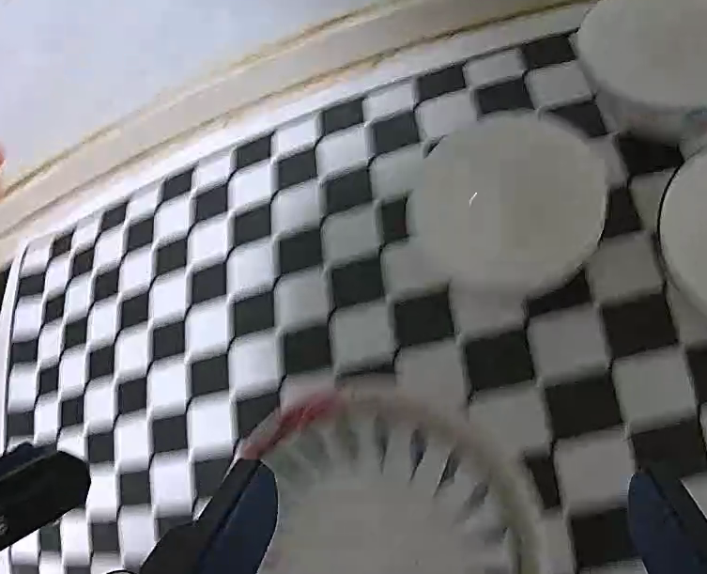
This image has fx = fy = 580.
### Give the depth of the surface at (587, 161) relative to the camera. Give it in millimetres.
297 mm.

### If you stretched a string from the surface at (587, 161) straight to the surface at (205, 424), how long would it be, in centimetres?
About 30.3 cm, straight-line.

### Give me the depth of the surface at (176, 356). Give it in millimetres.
It's about 427 mm away.

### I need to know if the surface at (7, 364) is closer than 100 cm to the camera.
yes

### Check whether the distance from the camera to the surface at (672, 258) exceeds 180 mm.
yes

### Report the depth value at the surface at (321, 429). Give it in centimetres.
Its depth is about 31.5 cm.

